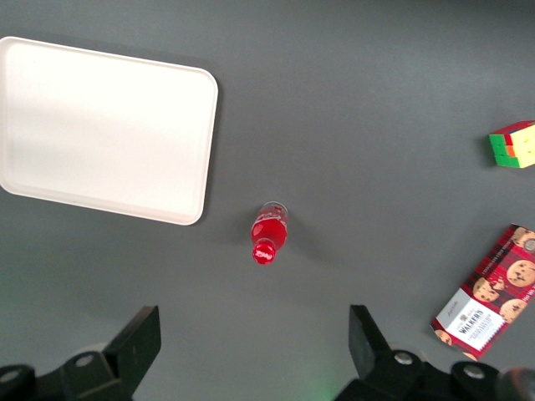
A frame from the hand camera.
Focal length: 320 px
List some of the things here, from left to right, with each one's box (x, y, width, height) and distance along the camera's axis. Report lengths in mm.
- white tray: [0, 37, 217, 188], 556 mm
- red soda bottle: [251, 201, 37, 64], 443 mm
- red cookie box: [431, 225, 104, 134], 542 mm
- rubik's cube: [489, 120, 46, 48], 480 mm

